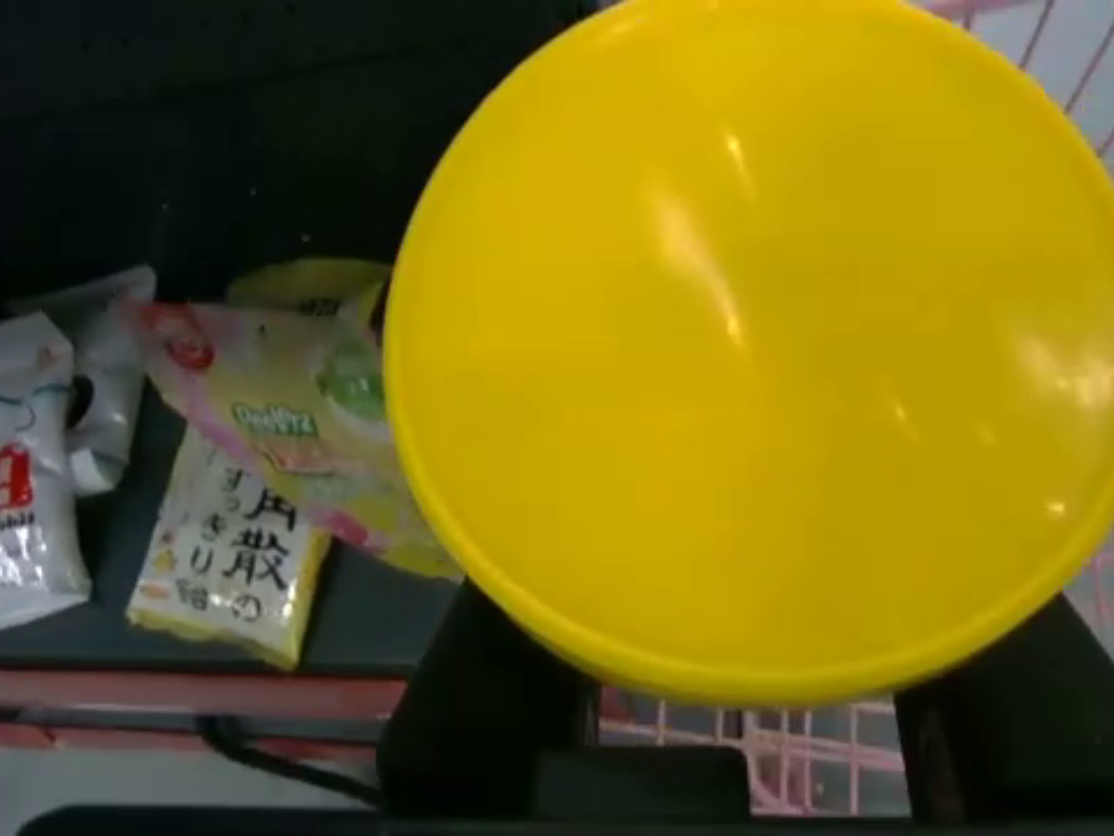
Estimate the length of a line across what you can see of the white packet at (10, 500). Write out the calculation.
Physical size ≈ 21.0 cm
Edges: (10, 321), (10, 625)
Size in pixels = 625 − 321 = 304 px
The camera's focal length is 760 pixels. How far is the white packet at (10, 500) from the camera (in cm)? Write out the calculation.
Distance from the camera = focal length × physical size / size in pixels = 760 × 21.0 / 304 = 52.5 cm
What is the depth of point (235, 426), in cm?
35.2
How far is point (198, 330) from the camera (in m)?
0.328
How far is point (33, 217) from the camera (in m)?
0.533
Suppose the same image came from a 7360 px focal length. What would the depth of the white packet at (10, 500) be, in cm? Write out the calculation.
Distance from the camera = focal length × physical size / size in pixels = 7360 × 21.0 / 304 = 508.4 cm
